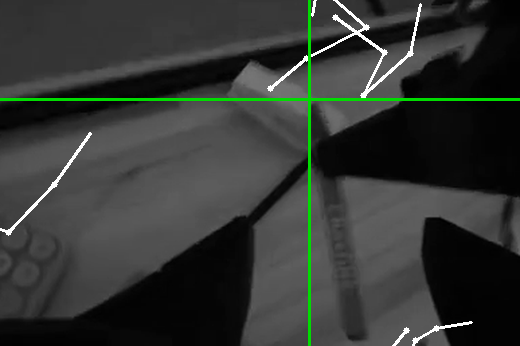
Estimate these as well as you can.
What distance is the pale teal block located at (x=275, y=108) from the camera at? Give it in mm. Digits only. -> 419
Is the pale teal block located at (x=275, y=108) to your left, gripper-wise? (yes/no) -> Yes
